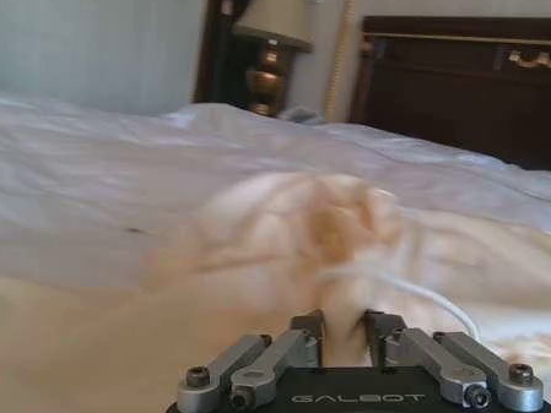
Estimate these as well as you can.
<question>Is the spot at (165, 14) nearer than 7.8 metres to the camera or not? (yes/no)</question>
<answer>yes</answer>
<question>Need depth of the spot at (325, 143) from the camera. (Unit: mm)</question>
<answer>1113 millimetres</answer>
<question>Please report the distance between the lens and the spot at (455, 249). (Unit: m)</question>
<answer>0.407 metres</answer>
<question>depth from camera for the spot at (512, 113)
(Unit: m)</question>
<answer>1.747 metres</answer>
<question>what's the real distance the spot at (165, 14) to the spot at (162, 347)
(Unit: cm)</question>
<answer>370.2 centimetres</answer>
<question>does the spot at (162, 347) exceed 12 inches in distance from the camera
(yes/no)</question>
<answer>no</answer>
